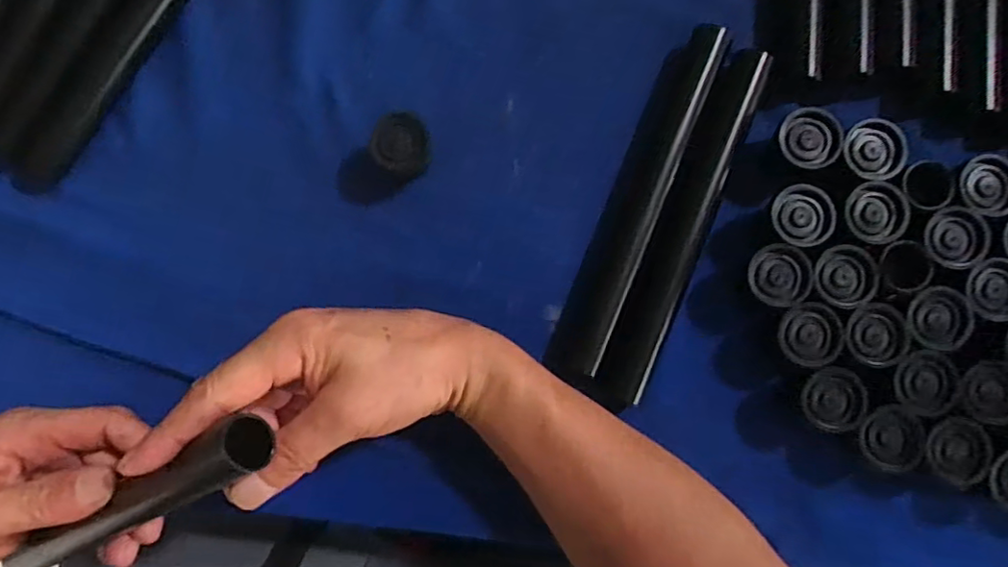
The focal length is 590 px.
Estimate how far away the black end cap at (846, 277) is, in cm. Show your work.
Opposite edges: (813, 277), (878, 277)
True size ≈ 3.6 cm
Size in the image = 878 − 813 = 65 px
Distance = focal length × true size / size in the image = 590 × 3.6 / 65 = 32.7 cm
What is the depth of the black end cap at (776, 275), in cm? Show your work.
Opposite edges: (746, 275), (813, 275)
True size ≈ 3.7 cm
Size in the image = 813 − 746 = 67 px
Distance = focal length × true size / size in the image = 590 × 3.7 / 67 = 32.6 cm
